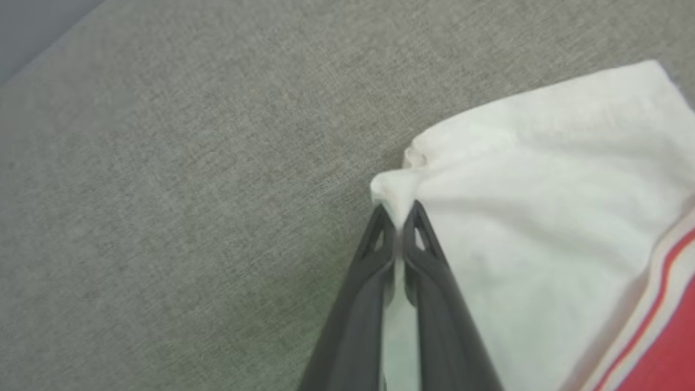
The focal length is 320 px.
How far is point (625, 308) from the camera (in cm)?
10.7
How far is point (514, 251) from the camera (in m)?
0.111
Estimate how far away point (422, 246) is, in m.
0.090
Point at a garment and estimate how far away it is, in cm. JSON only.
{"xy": [569, 180], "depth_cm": 11.2}
